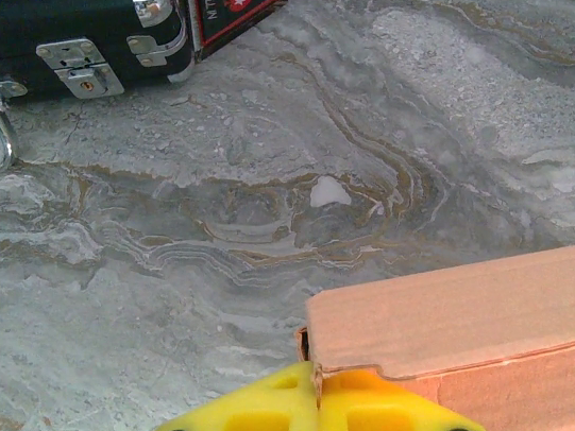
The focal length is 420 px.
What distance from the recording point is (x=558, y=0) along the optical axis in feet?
0.85

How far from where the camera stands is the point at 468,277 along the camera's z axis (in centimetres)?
10.1

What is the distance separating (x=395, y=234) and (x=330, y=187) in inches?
1.69

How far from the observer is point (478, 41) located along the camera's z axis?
252 millimetres

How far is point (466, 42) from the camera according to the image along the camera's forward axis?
0.827 feet

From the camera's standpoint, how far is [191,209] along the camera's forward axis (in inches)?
8.90

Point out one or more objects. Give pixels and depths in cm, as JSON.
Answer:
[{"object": "box", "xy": [496, 315], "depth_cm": 8.4}]

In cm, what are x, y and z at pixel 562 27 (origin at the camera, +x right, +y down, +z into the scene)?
(17.1, -11.8, 25.2)

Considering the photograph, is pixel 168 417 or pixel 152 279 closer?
pixel 168 417

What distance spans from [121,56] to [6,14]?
47mm

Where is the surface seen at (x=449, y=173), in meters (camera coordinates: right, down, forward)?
(0.088, -0.023, 0.224)

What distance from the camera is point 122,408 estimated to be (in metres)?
0.20

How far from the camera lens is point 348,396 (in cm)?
7.2

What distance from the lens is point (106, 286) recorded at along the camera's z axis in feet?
0.70

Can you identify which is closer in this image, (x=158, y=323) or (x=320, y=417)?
(x=320, y=417)

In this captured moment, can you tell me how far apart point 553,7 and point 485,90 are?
0.08 m

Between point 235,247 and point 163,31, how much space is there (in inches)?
4.38

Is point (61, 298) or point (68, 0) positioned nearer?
point (68, 0)
